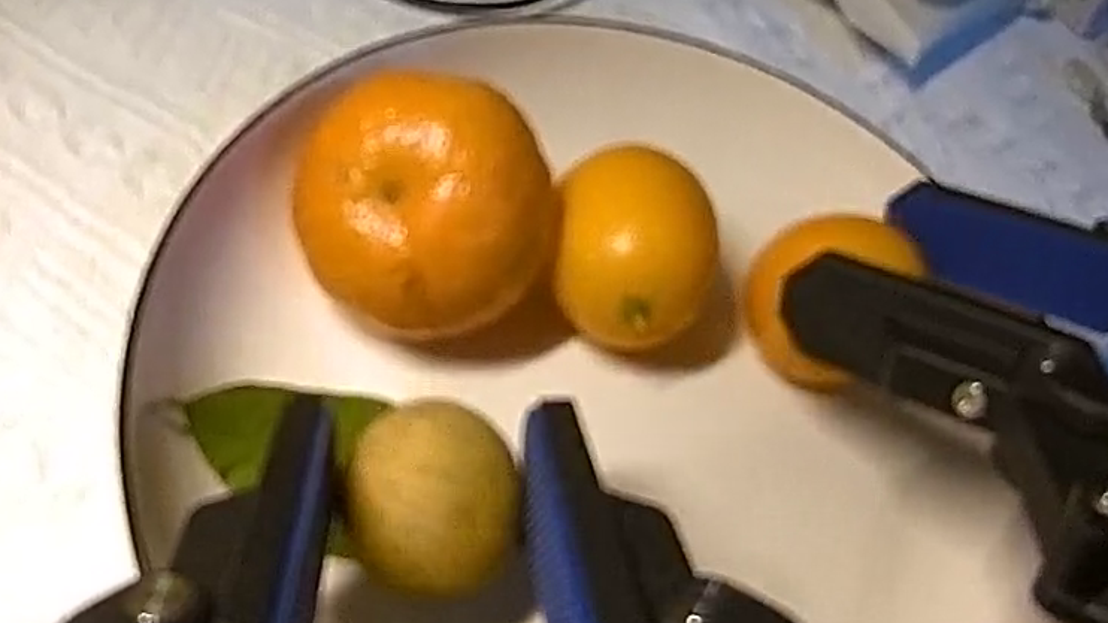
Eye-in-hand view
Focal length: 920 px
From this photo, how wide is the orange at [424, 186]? 41 millimeters
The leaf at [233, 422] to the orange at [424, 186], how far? 46 millimeters
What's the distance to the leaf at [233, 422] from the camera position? 133 millimeters
